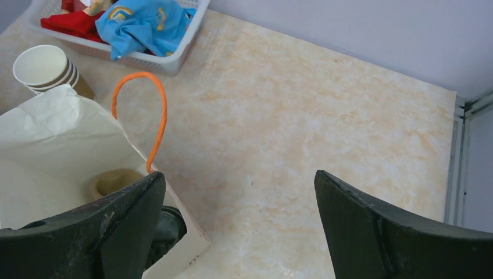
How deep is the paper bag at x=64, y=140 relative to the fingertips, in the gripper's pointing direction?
12.4 centimeters.

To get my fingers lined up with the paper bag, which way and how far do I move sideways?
Left: 22.7 centimeters.

